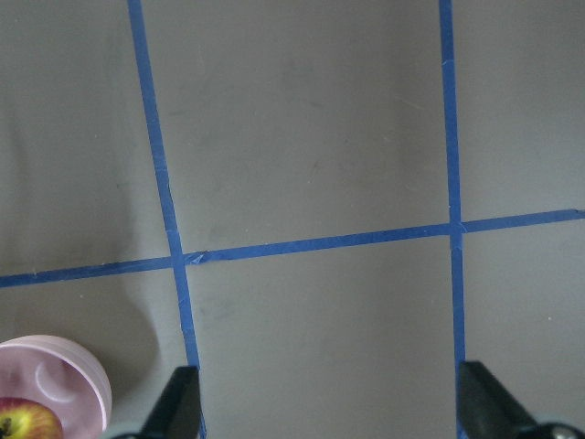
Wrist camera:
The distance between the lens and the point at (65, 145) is 0.33 m.
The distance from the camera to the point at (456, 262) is 0.36 m.
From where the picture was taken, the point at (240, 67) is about 0.32 m away.
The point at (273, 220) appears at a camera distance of 0.35 m.
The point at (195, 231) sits 0.35 m from the camera.
